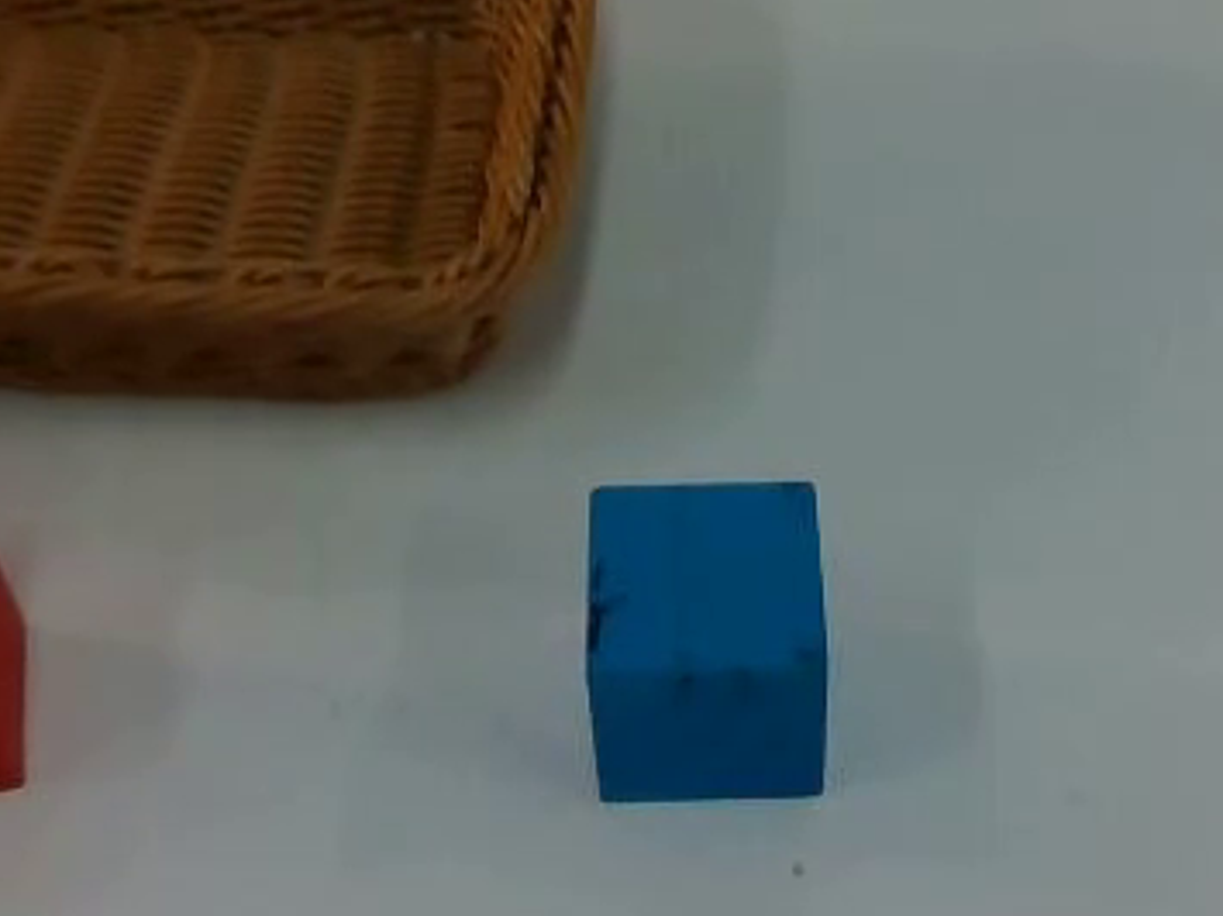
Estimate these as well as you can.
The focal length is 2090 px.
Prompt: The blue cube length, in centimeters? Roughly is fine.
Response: 7 centimetres

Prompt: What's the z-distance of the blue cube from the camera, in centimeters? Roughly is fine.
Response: 42 centimetres

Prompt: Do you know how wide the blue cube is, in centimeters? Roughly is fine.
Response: 5 centimetres

